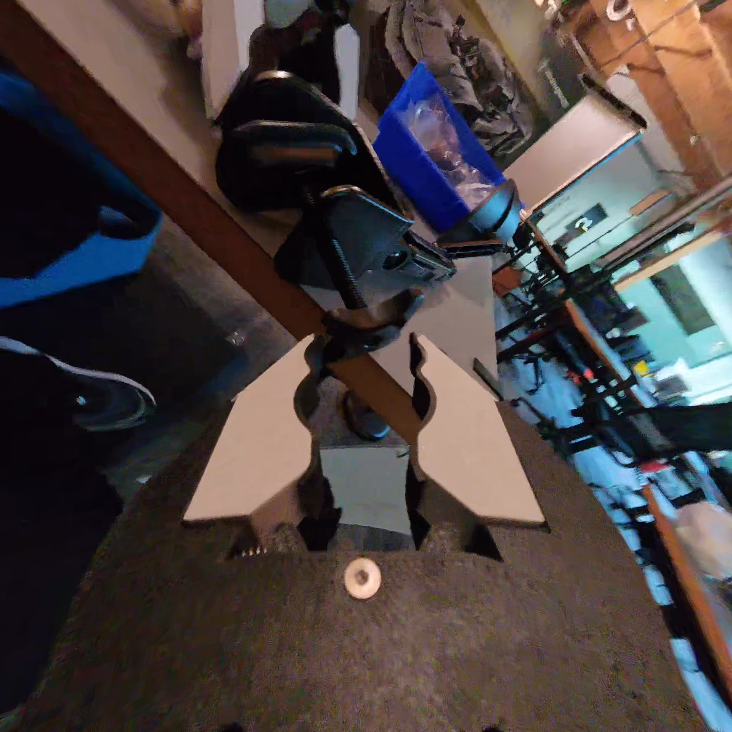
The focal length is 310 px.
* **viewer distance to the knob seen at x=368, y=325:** 0.12 m
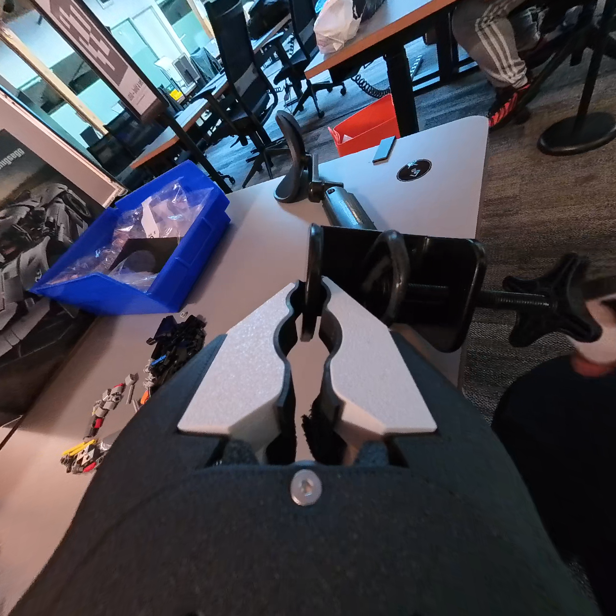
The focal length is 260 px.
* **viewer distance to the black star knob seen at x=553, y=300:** 0.14 m
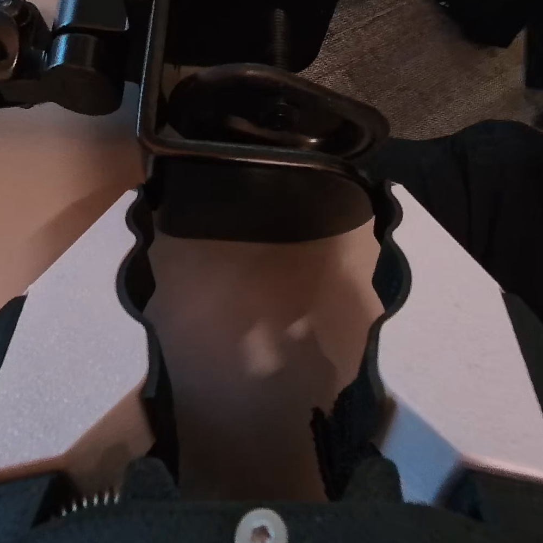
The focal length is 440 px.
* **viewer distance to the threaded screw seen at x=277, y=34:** 0.15 m
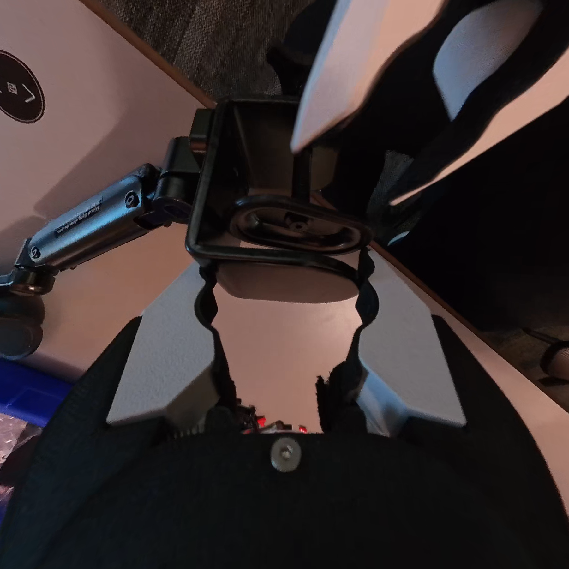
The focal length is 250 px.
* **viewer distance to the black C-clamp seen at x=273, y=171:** 0.14 m
